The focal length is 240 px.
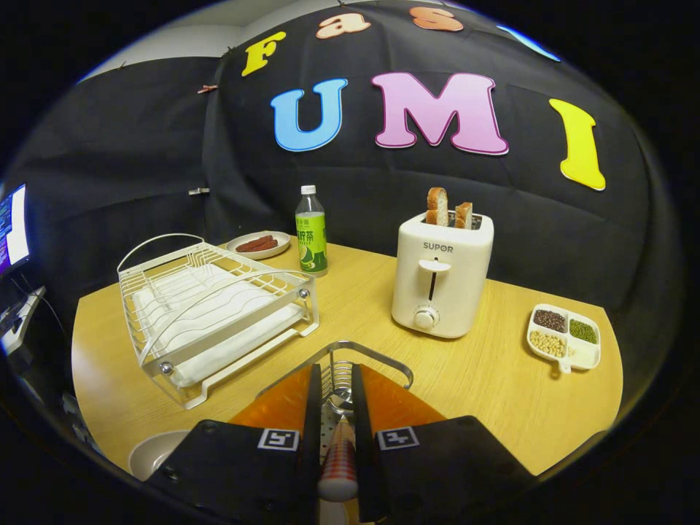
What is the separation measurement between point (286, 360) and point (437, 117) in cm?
68.3

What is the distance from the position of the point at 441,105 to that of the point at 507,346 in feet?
2.071

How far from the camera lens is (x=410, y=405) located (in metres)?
0.086

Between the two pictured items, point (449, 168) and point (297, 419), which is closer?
point (297, 419)

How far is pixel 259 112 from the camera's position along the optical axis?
72.9 cm

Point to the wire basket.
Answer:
(343, 365)

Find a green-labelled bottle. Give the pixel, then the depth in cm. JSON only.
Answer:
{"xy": [311, 232], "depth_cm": 46.4}

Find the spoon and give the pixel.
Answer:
(337, 460)

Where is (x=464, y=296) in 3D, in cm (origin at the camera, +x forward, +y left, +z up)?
(26.8, -14.2, -4.6)

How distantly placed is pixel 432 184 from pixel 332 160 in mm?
316

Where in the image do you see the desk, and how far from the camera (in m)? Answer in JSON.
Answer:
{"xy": [493, 379], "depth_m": 0.215}

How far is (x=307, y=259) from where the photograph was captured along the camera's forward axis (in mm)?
490

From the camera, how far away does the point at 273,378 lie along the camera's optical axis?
0.818 feet

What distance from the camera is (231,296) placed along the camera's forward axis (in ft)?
1.347

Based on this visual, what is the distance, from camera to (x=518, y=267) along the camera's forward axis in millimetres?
517

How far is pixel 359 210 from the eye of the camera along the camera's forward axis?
69.6 cm

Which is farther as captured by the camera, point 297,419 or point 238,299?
point 238,299

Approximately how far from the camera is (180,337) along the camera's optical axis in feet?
0.924

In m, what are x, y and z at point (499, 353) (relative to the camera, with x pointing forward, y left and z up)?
(0.258, -0.208, -0.139)

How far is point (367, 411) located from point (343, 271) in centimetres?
46.4

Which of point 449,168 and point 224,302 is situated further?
point 449,168
